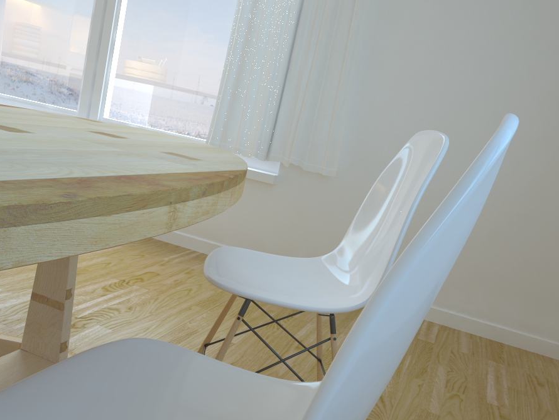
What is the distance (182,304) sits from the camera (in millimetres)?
2395

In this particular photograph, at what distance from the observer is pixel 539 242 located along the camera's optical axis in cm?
264

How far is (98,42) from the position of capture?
349 centimetres

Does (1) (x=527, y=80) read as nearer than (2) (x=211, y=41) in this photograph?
Yes

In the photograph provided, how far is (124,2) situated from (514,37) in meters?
2.29

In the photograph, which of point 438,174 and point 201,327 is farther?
point 438,174

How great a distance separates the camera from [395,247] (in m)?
1.20

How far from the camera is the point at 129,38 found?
135 inches

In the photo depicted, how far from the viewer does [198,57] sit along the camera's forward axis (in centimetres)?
328

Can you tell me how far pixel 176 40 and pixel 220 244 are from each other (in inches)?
49.4

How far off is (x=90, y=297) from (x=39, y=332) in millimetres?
747

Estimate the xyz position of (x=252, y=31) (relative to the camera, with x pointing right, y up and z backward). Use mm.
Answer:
(-143, 954, -2942)

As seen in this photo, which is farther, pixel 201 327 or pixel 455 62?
pixel 455 62

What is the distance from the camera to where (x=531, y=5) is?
2556 mm

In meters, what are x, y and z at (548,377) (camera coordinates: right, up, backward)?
(1.15, -0.72, -2.40)

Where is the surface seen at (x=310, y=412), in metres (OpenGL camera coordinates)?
(0.02, -0.14, -0.40)

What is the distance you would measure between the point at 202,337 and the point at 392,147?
139 cm

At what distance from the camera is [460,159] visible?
2.73 m

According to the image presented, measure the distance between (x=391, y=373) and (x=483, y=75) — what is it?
2.45 metres

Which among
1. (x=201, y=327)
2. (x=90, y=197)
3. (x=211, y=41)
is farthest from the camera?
(x=211, y=41)

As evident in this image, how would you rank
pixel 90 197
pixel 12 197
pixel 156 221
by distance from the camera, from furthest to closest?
pixel 156 221 > pixel 90 197 > pixel 12 197

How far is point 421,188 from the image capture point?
1.22 metres

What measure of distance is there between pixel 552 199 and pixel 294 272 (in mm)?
1663
